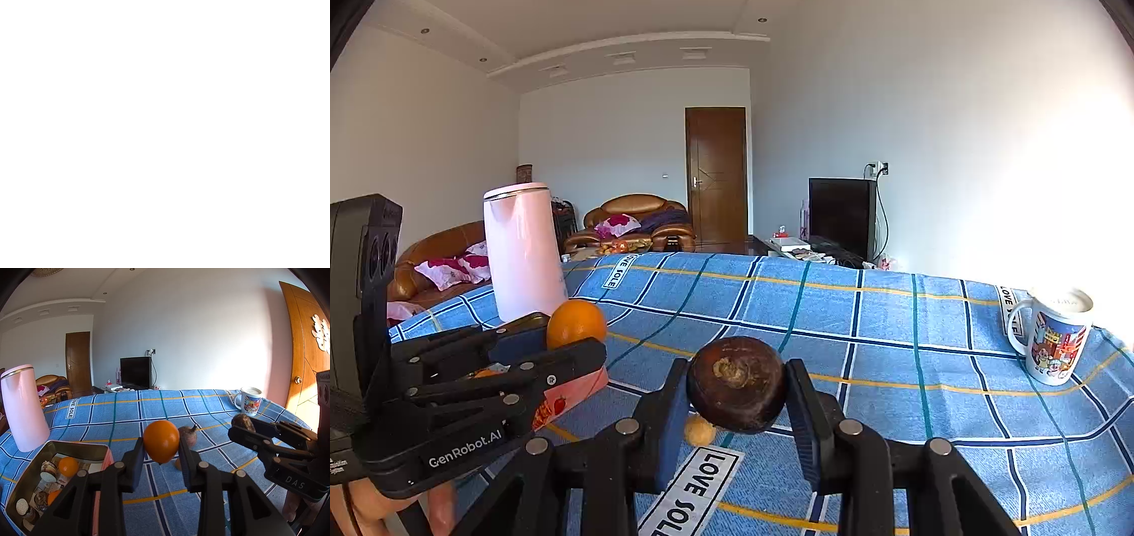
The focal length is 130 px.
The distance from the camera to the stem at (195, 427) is 24.0 cm.
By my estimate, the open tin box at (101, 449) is 19.1 cm from the camera.
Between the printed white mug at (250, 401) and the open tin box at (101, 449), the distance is 48.6 cm.
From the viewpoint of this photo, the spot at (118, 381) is 237.0 cm away.
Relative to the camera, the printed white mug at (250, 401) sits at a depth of 38.3 cm.
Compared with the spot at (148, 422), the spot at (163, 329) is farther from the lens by 108.4 cm.
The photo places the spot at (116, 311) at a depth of 204.4 cm.
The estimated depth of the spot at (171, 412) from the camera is 39.7 cm.
